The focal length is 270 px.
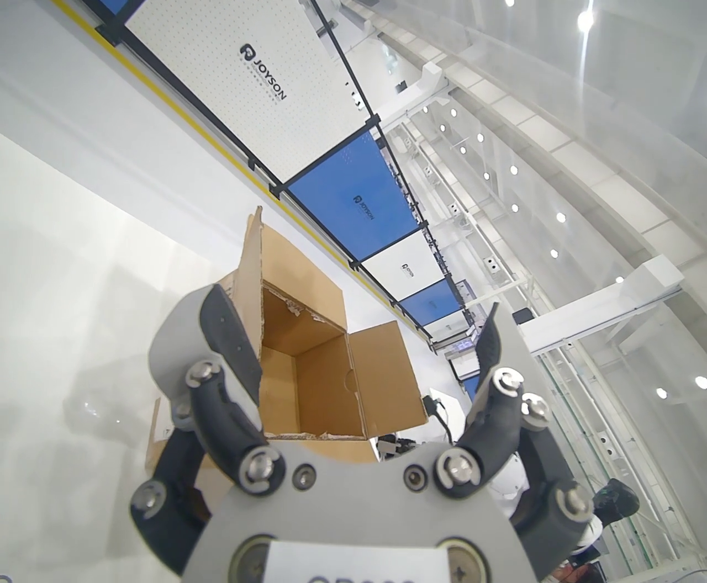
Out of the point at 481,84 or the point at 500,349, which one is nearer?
the point at 500,349

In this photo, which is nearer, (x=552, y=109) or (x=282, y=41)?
(x=282, y=41)

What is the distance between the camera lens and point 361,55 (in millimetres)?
6482

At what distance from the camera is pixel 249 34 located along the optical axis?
5.394 feet

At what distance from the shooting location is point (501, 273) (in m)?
6.596

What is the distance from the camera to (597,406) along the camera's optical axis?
5.817 m

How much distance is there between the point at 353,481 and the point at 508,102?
717.9 centimetres

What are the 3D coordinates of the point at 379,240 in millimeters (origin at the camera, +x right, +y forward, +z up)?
(292, 3557, 695)

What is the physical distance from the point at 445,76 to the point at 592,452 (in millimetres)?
9549

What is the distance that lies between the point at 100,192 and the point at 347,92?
6.030ft

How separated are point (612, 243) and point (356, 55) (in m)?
7.229

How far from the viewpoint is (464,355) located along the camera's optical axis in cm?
685.2

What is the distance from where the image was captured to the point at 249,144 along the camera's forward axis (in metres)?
2.227

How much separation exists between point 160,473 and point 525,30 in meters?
6.737

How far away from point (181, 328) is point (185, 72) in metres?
2.551

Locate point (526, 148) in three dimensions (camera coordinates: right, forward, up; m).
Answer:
(3.467, 5.281, 2.970)

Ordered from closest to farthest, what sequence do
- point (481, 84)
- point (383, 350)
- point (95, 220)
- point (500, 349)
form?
point (500, 349), point (95, 220), point (383, 350), point (481, 84)

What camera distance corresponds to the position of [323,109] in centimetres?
211.7

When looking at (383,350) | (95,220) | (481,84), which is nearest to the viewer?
(95,220)

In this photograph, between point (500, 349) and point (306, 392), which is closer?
point (500, 349)

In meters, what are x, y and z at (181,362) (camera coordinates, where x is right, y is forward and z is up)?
(-0.054, 0.079, -0.022)

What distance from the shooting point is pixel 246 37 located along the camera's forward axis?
5.410ft

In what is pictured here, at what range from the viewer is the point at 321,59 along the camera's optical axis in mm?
1847
